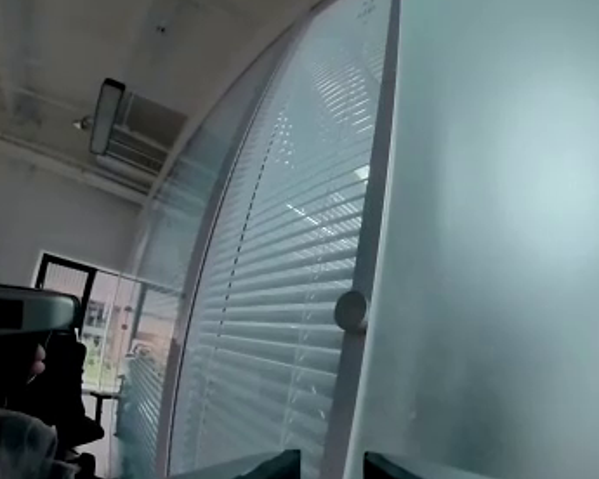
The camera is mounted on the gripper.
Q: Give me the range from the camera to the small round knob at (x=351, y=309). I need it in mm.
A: 202 mm
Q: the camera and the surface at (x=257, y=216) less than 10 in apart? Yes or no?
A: No
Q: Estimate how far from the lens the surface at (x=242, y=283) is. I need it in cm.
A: 41.7 cm
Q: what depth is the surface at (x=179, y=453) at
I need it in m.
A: 0.370 m
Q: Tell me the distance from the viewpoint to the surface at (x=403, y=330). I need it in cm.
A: 18.8 cm
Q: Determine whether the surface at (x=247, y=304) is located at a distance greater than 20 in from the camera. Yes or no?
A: No
